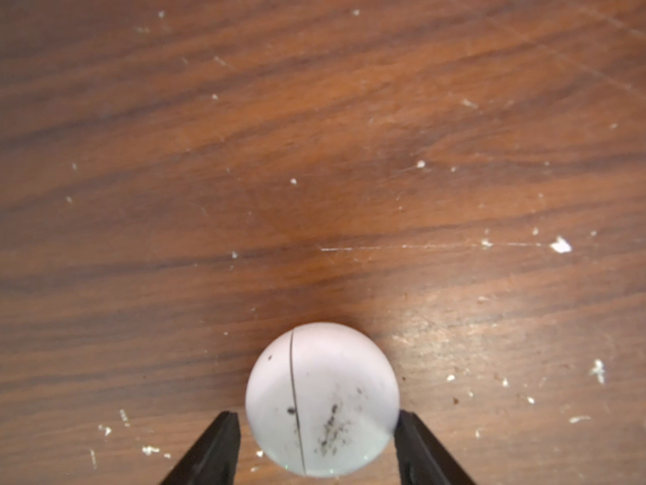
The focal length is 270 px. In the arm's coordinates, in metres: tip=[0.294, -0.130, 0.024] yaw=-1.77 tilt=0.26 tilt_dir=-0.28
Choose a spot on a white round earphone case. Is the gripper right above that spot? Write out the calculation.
White round earphone case: at (323, 399)
Spot straight below the gripper: (313, 414)
Offset right in the image ≈ 0.003 m
Offset up in the image ≈ 0.017 m
Image right, in the arm's axes = (cos(yaw), sin(yaw)) = (cos(-1.77), sin(-1.77)) = (-0.198, -0.980)
Image up, in the arm's axes = (-sin(yaw), cos(yaw)) = (0.980, -0.198)
Move = offset right × image right + offset up × image up = 0.003 × (-0.198, -0.980) + 0.017 × (0.980, -0.198) = (0.016, -0.006) m
Target = tip + move = (0.294, -0.130) + (0.016, -0.006) = (0.310, -0.136) m
Length of the move = √(0.016² + (-0.006)²) = 0.017 m
Lined up (within 0.02 m)? 0.017 < 0.02, so yes
